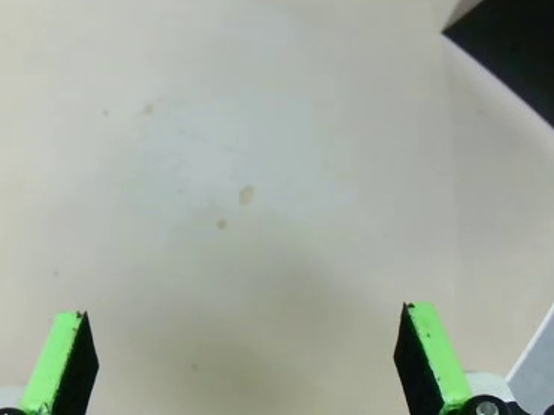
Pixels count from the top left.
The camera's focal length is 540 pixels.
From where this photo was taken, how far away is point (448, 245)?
340 millimeters.

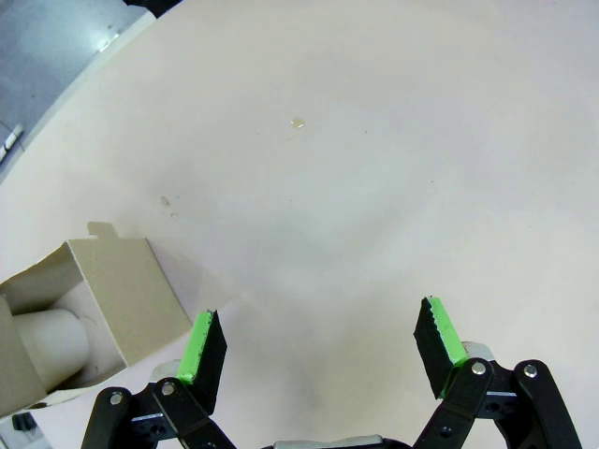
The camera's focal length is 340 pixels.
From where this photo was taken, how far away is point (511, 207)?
218 millimeters.

